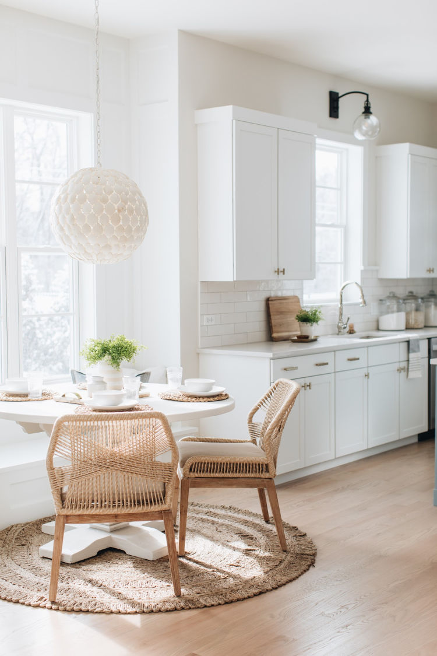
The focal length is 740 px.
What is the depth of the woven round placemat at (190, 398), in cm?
351.2
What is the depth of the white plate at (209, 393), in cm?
355.1
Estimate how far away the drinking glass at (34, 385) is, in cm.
352.0
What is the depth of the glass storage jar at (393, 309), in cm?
653.9
